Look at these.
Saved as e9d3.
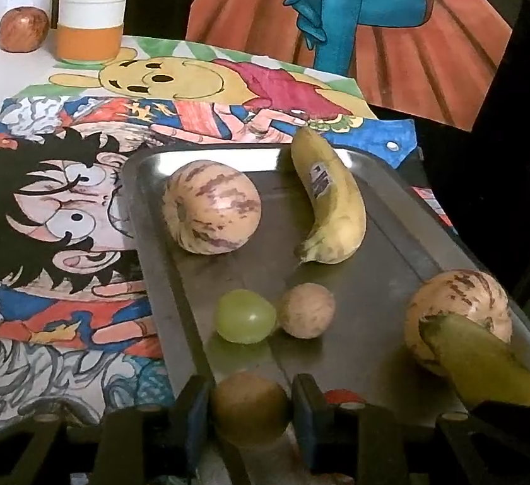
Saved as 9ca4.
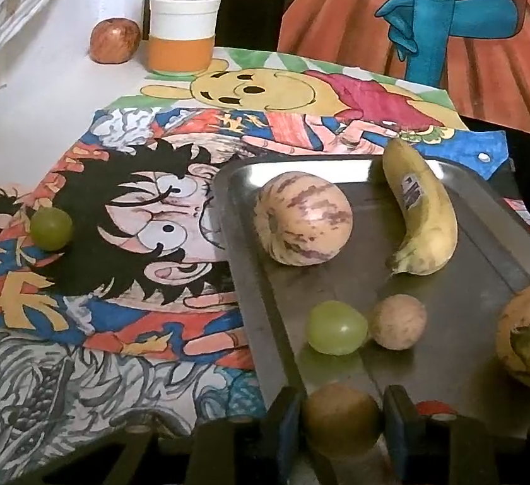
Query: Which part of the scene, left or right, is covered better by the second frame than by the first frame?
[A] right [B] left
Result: [B] left
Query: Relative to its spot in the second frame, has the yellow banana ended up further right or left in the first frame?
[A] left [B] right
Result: [A] left
